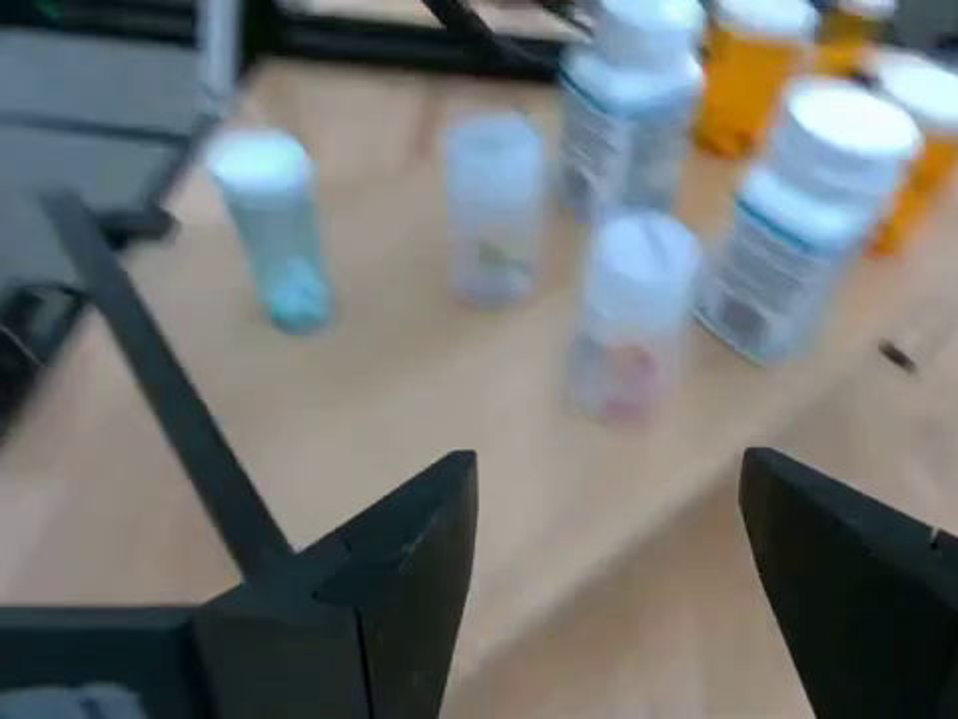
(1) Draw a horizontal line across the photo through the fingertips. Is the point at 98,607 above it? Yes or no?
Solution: No
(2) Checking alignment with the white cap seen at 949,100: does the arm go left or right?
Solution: Right
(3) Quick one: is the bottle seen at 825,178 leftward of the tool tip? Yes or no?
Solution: No
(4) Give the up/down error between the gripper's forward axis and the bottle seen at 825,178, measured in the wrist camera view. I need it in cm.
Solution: 4.1 cm up
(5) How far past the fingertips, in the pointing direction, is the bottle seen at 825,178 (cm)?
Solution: About 9.3 cm
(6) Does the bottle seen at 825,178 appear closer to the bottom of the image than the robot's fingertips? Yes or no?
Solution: No
